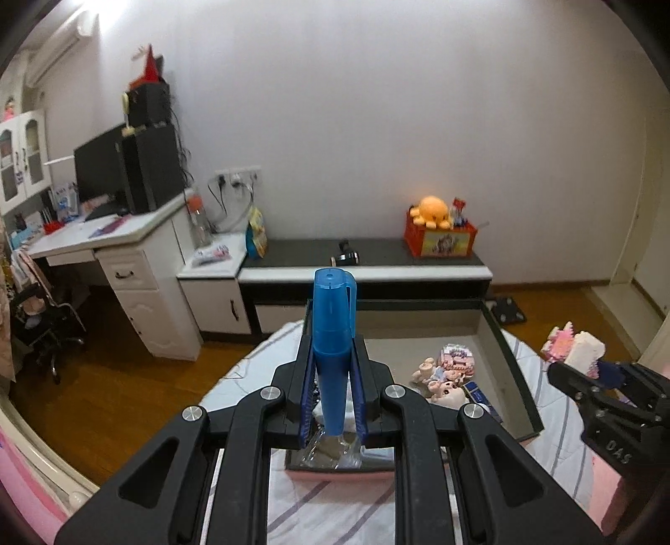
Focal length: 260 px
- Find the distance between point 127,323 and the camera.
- Around 1328 mm
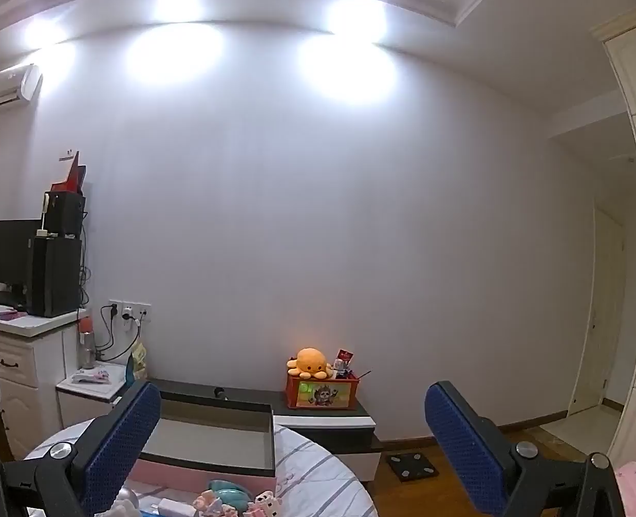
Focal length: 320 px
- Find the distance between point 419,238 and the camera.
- Around 1742 mm
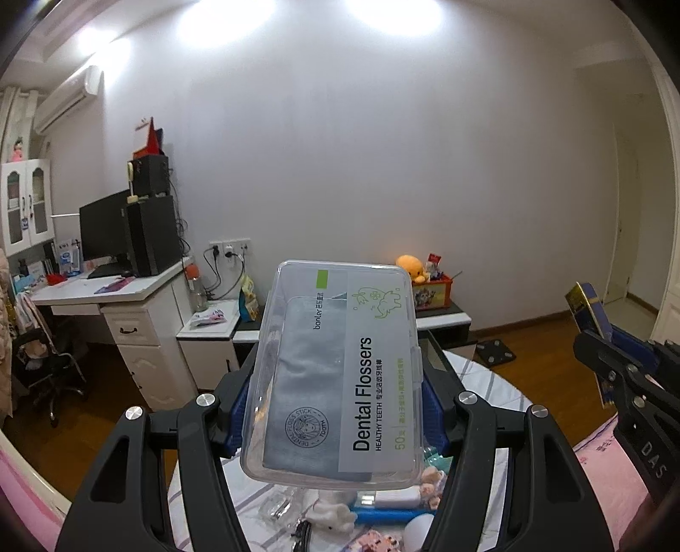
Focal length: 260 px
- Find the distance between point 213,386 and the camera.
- Around 1204 mm
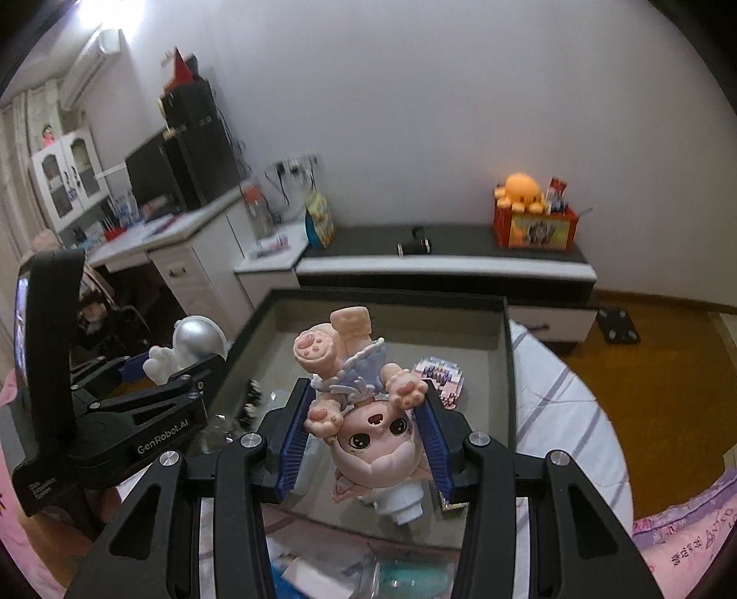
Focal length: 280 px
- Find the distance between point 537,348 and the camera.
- Around 276 mm
